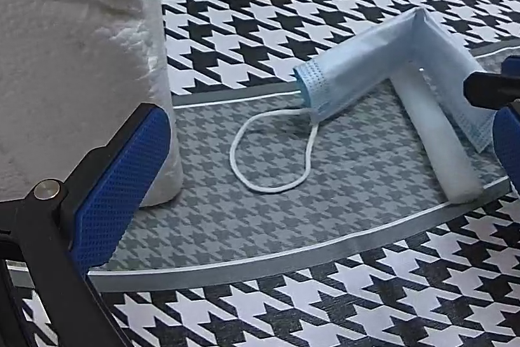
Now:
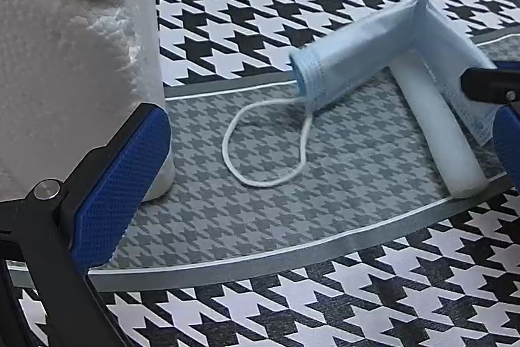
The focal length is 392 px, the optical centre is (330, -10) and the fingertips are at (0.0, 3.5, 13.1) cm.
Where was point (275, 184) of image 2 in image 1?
[281, 190]
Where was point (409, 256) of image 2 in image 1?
[408, 258]
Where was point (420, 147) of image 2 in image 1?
[419, 155]
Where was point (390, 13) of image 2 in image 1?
[390, 26]
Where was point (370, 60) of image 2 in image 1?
[372, 72]
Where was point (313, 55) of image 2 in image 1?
[316, 67]
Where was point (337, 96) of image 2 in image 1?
[342, 107]
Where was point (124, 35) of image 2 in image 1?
[145, 46]
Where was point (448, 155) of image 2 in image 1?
[445, 162]
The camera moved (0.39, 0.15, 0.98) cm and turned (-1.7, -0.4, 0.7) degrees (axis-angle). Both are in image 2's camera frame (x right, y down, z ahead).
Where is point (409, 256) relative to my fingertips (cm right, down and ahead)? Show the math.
Match in image 1: (408, 258)
Lens distortion: too large to triangulate
Depth: about 14.5 cm
Right of the camera: about 3.6 cm
Down from the camera: about 12.0 cm
From the fingertips = (right, down, depth) - fingertips = (3.6, 12.0, 14.5) - (0.0, 3.5, 13.1) = (3.6, 8.5, 1.4) cm
If I closed now, would that point be between the fingertips? no
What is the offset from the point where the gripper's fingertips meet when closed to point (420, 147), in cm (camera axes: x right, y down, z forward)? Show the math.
Match in image 1: (419, 155)
Lens distortion: too large to triangulate
Depth: about 20.2 cm
Right of the camera: about 5.0 cm
Down from the camera: about 8.8 cm
From the fingertips = (right, down, depth) - fingertips = (5.0, 8.8, 20.2) - (0.0, 3.5, 13.1) = (5.0, 5.3, 7.1) cm
If I closed now, would that point be between the fingertips? no
